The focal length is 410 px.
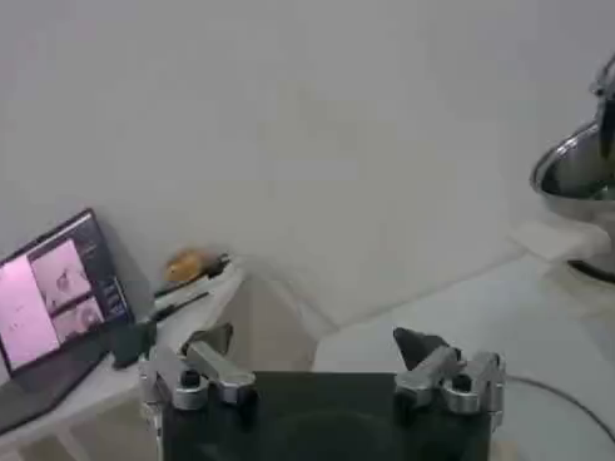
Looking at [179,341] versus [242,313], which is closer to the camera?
[179,341]

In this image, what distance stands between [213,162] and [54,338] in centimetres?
50.8

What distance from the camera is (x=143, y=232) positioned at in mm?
820

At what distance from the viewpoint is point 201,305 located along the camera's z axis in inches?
26.68

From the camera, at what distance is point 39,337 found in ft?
2.792

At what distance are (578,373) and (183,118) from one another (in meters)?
0.690

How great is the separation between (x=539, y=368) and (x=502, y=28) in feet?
1.584

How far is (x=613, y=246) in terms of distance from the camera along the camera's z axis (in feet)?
1.030

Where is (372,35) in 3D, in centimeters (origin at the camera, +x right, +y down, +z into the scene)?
(10.2, -30.6, 65.1)

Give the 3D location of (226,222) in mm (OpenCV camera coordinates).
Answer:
(-157, -16, 789)

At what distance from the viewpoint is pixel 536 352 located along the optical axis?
1.684 ft

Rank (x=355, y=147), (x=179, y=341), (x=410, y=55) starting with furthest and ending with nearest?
1. (x=355, y=147)
2. (x=410, y=55)
3. (x=179, y=341)

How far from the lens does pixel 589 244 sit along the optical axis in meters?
0.319

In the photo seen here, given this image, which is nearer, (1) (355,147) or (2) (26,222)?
(1) (355,147)

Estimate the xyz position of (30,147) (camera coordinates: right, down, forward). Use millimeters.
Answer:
(-550, -165, 796)

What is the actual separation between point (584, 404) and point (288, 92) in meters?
0.583

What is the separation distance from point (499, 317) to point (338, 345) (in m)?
0.297

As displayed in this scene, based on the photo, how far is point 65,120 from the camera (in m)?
0.770

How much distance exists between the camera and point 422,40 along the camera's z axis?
25.32 inches

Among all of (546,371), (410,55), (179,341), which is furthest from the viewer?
(410,55)

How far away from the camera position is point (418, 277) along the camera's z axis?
0.771 m

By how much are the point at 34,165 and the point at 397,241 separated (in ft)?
2.393
